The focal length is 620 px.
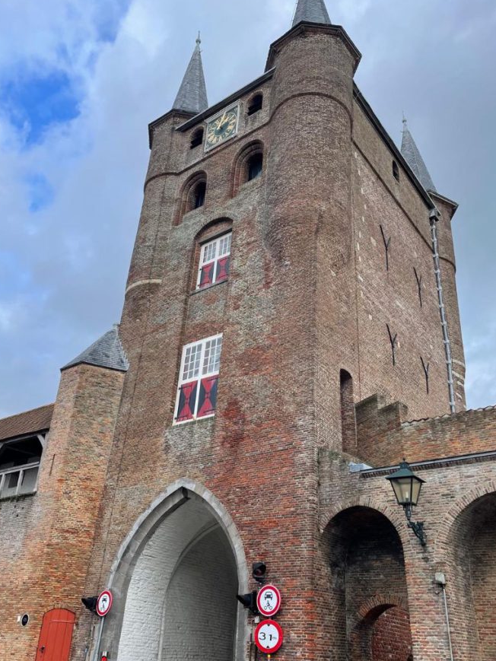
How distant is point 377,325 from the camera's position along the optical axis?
726 inches

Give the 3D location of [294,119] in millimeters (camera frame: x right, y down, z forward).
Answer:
(1364, -6247, 18453)

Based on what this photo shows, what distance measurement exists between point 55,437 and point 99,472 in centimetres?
167

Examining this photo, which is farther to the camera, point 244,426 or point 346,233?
point 346,233

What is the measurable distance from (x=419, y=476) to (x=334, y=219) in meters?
8.07

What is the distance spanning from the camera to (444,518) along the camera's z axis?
10808mm

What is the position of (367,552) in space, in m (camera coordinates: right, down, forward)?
(2.51, 4.65, 12.83)

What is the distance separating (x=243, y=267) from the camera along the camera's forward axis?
57.5 feet

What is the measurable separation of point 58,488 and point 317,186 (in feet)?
35.3

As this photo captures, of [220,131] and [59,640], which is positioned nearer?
[59,640]

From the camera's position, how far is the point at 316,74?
19.2 metres

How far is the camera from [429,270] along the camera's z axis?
79.1 ft

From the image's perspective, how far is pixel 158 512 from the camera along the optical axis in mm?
15316

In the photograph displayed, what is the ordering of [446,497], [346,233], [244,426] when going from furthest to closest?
[346,233] → [244,426] → [446,497]

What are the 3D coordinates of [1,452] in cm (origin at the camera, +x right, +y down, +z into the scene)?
(-835, 412, 2072)

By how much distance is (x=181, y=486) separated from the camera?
15001 mm

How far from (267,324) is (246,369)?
1.27m

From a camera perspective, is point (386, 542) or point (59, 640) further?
point (59, 640)

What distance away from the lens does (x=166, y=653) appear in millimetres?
15522

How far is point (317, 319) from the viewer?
14.8 metres

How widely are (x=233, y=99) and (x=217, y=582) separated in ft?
53.2

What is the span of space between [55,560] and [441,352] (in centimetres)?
1492

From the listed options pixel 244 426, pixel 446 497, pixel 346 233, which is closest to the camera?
pixel 446 497
